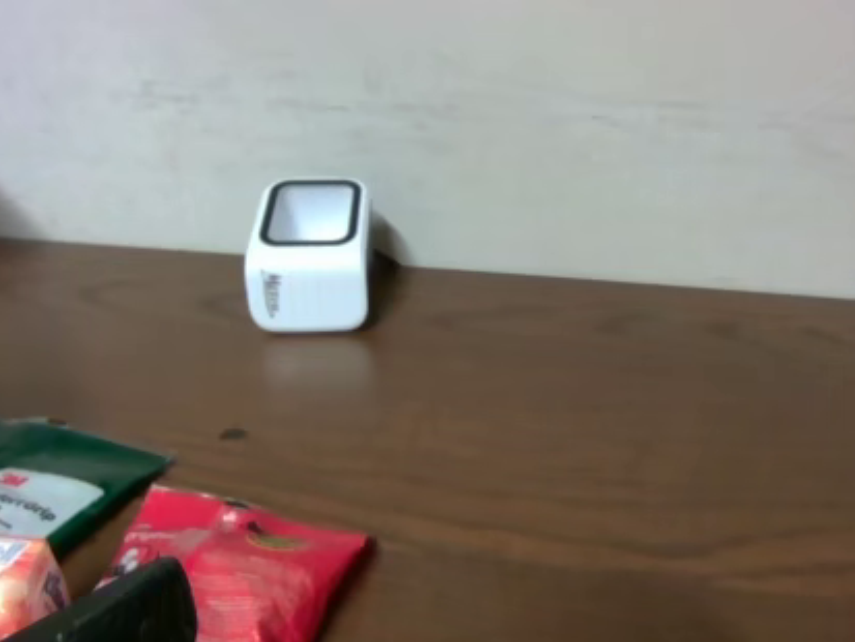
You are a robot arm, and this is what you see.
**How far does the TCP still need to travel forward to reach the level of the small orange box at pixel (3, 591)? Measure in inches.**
4.3

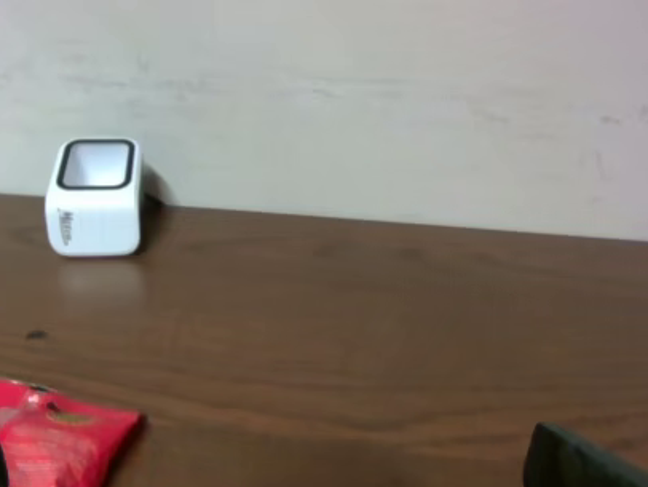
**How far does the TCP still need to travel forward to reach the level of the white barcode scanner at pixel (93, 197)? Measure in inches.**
15.6

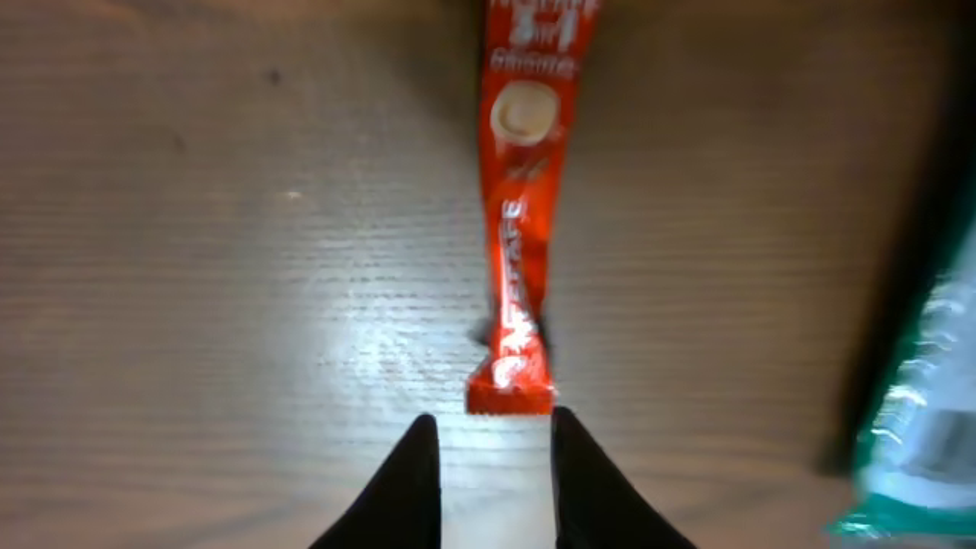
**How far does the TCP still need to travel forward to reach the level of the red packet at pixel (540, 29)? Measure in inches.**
3.1

